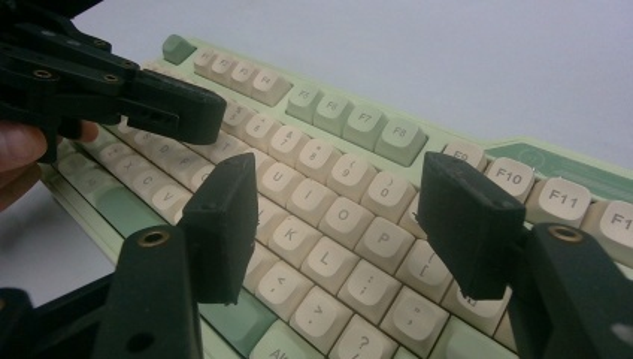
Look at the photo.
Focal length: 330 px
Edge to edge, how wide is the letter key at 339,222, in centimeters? 1.6 centimeters
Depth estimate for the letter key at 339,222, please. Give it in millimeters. 135 millimeters
